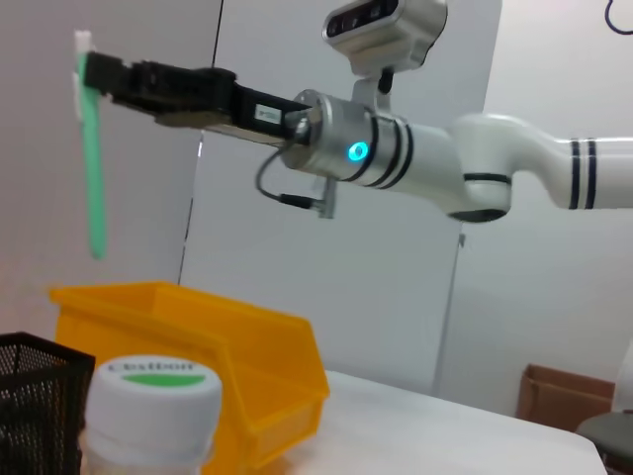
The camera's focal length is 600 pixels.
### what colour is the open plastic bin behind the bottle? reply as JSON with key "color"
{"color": "yellow-orange"}

### Along the viewing direction, how far away is point (x=69, y=273)? Answer in meters. A rough figure will do.
0.7

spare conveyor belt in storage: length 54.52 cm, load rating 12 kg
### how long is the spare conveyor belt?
54.52 cm

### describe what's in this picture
A white and silver robot arm holds a thin green item in its black gripper above a white table with a plastic bin, a black mesh basket and a white-capped bottle.

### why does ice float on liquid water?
Ice is less dense than liquid water because its molecules spread out into an open crystal structure when it freezes.

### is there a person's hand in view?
No, none visible

### 0.29 metres: is the bottle cap at (x=155, y=389) farther than that from the camera? Return a boolean.
false

